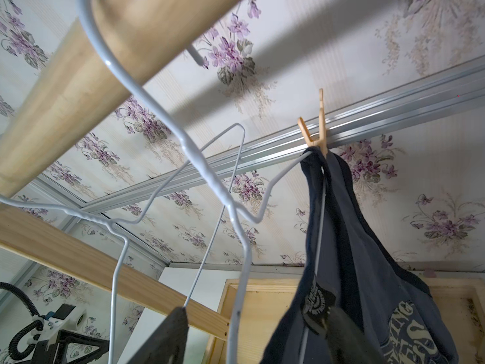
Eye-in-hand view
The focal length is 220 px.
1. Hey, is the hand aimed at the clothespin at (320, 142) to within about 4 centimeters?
no
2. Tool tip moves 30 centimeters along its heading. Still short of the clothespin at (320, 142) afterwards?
no
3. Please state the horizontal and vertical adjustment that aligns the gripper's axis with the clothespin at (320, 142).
right: 6.9 centimeters, then up: 3.0 centimeters
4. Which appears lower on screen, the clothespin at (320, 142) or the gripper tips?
the gripper tips
